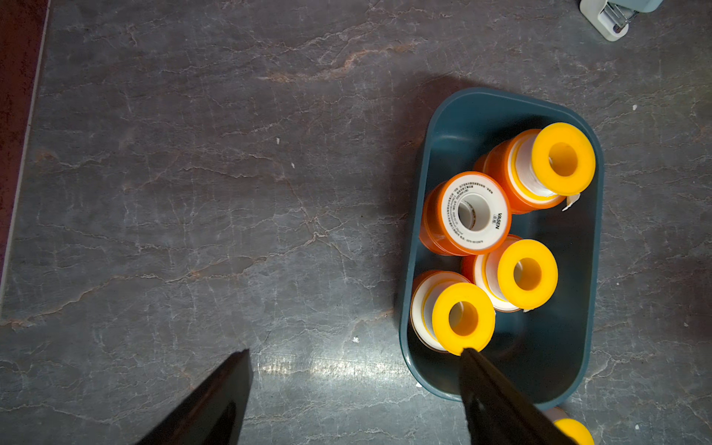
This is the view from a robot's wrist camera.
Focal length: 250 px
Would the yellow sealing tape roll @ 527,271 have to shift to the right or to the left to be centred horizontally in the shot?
Left.
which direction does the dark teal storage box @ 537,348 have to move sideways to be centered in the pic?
Left.
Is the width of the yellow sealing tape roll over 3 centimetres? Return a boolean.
True
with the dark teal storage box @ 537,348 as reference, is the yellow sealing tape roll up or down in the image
Up.
